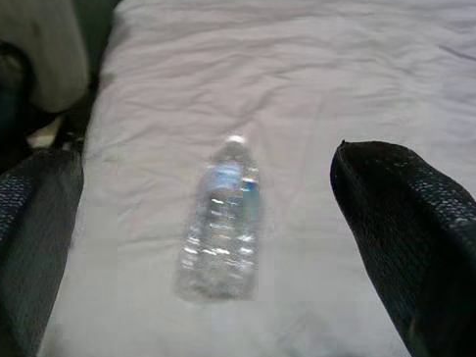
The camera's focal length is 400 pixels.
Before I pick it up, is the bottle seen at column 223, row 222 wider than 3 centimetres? yes
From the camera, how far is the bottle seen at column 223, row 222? 0.439 metres
